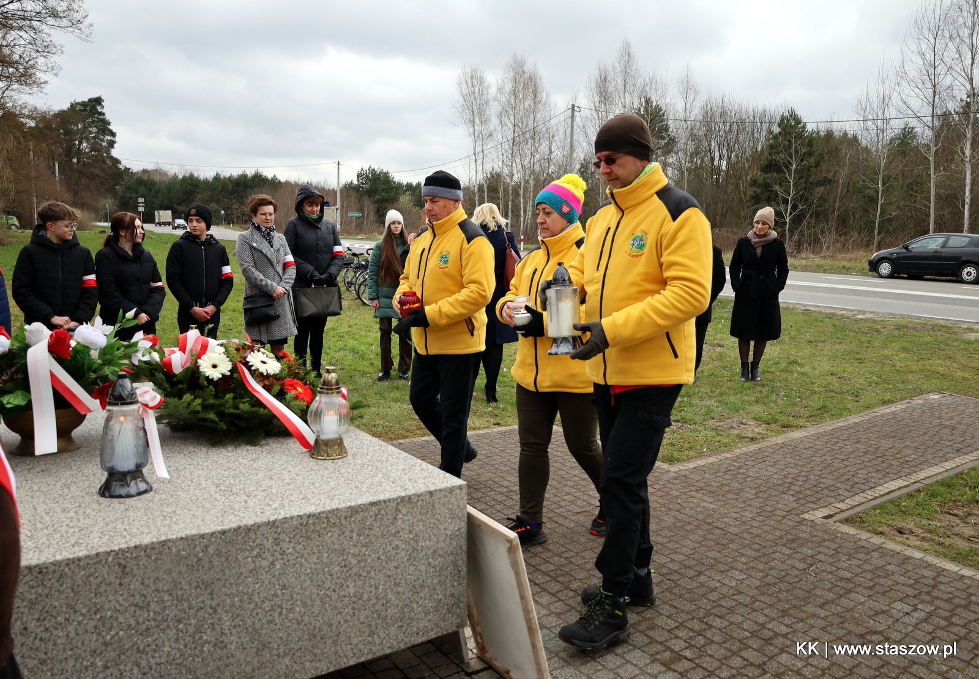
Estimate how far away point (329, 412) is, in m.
2.98
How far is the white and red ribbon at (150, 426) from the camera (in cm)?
272.7
